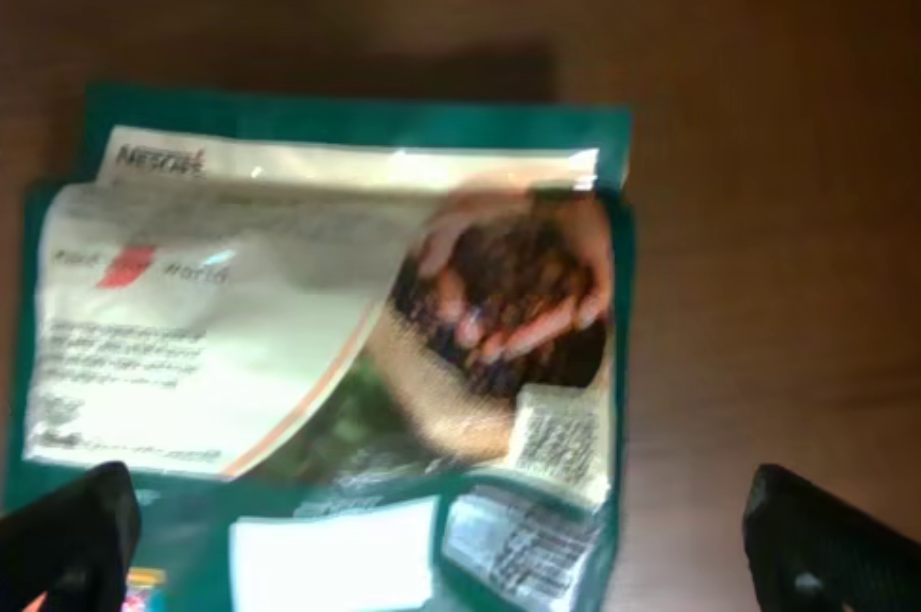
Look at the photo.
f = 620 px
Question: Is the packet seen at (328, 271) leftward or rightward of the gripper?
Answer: Left.

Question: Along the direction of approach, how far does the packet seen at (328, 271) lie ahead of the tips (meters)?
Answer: 0.111 meters.

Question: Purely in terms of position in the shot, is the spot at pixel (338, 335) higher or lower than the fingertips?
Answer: Higher.

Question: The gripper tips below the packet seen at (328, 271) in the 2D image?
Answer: Yes.

